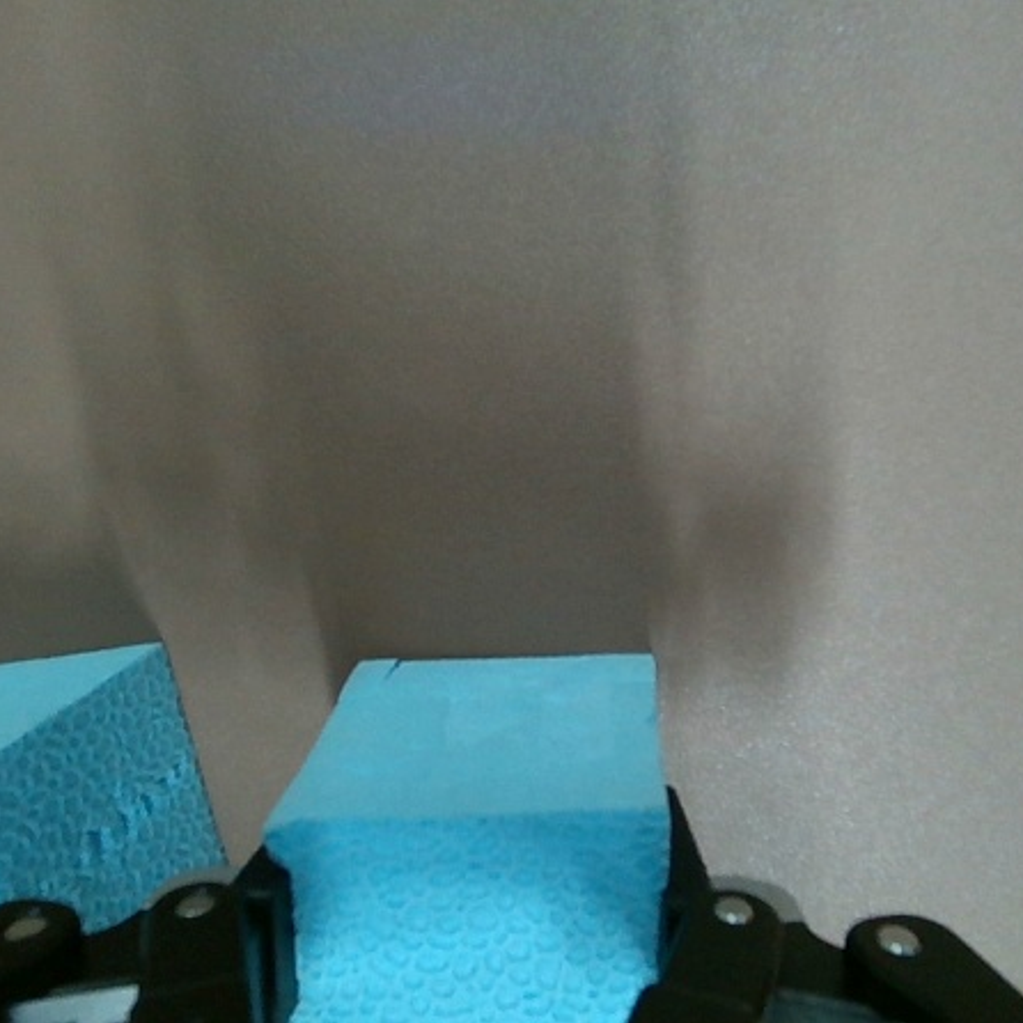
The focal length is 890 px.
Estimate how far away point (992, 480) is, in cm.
16.1
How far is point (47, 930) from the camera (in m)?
0.11
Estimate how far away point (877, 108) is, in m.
0.15
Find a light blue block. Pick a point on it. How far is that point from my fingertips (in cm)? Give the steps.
Where the fingertips would meet: at (492, 857), depth ≈ 16.4 cm
Light blue block: at (466, 831), depth ≈ 12.0 cm
Ahead = object depth - fingertip depth = 12.0 - 16.4 = -4.4 cm
Right of the fingertips ≈ -0.1 cm
Down from the fingertips ≈ -2.0 cm
Total distance = sqrt(ahead^2 + right^2 + down^2) = sqrt((-4.4)^2 + (-0.1)^2 + (-2.0)^2) = 4.8 cm
